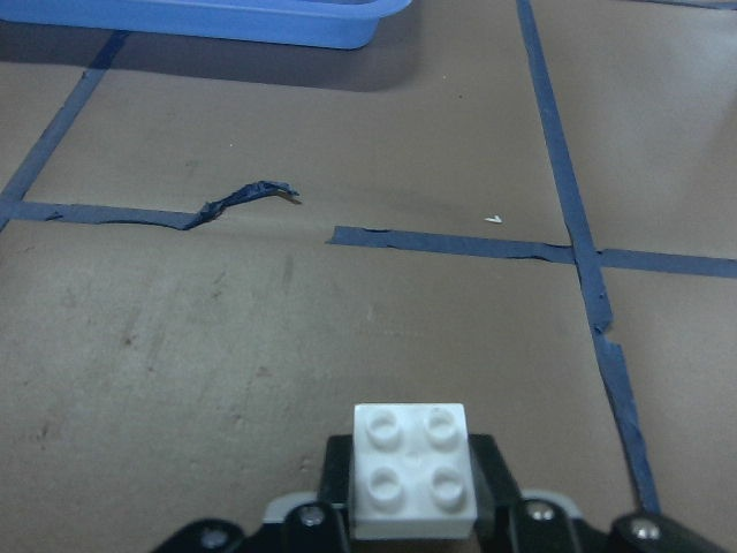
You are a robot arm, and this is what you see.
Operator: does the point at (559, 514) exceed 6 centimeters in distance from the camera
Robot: Yes
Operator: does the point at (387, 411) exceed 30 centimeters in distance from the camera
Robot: No
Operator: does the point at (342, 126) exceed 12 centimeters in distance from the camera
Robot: Yes
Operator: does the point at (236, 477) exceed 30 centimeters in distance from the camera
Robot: No
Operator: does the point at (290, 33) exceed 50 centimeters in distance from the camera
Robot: No
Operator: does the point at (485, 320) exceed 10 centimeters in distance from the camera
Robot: Yes
